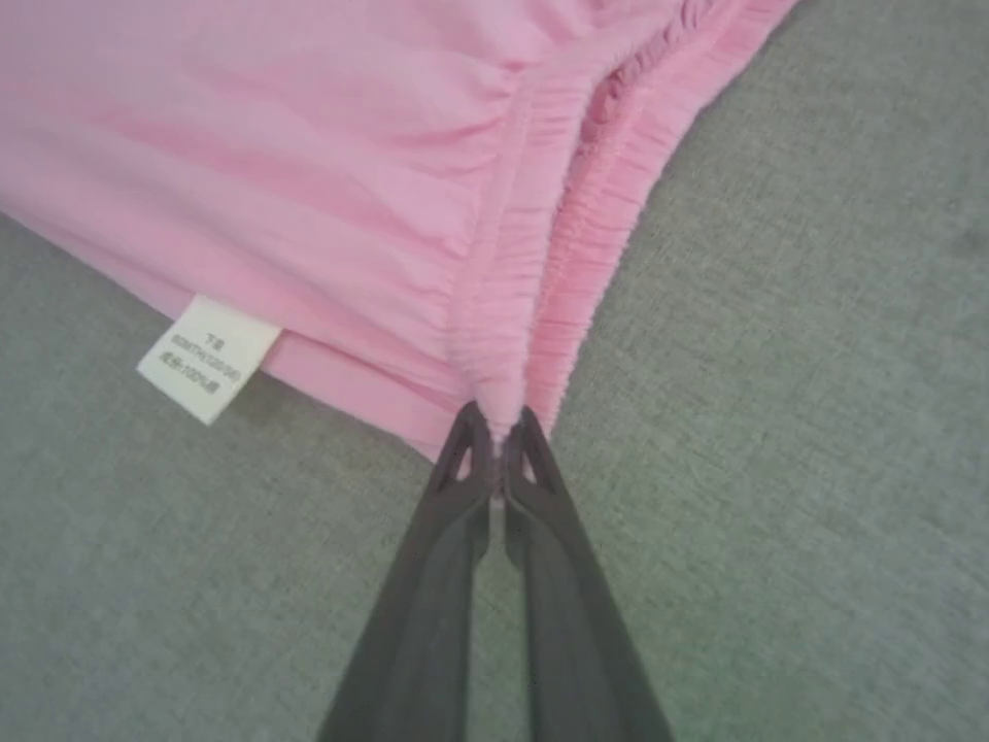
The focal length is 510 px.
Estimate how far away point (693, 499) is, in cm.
10.9
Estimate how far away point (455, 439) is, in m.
0.09
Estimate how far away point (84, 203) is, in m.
0.14
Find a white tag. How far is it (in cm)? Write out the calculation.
Pixel: (205, 357)
Edge pixels: (172, 399), (239, 312)
Size in the image = sqrt((239 - 172)^2 + (399 - 312)^2) = 110 px
Actual size: about 2.5 cm
Depth = focal length * actual size / size in the image = 510 * 2.5 / 110 = 11.6 cm
